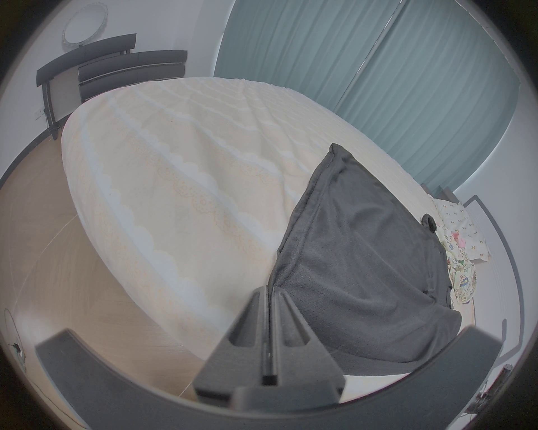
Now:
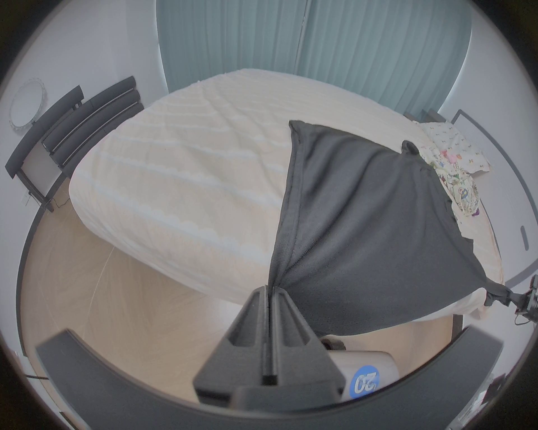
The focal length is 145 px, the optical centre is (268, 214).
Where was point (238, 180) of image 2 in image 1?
[243, 196]
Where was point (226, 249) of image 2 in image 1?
[183, 302]
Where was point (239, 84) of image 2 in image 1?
[282, 98]
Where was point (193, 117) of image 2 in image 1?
[222, 104]
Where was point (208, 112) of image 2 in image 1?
[240, 106]
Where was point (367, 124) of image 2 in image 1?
[394, 184]
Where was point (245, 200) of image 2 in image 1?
[241, 231]
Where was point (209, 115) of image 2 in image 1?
[240, 109]
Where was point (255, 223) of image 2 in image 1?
[245, 276]
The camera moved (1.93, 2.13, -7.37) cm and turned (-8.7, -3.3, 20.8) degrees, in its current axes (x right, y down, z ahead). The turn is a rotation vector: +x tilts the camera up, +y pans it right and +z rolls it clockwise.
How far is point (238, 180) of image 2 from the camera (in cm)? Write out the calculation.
Match in image 1: (243, 196)
Lens distortion: small
Without the rotation = (243, 196) rotated by (8.7, 3.3, -20.8) degrees = (242, 183)
Disparity in x = 242 - 238 = 4 px, too small to triangulate
Depth by eye: about 21.6 cm
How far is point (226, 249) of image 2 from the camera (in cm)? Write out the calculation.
Match in image 1: (183, 302)
Lens distortion: too large to triangulate
Depth by eye: about 16.6 cm
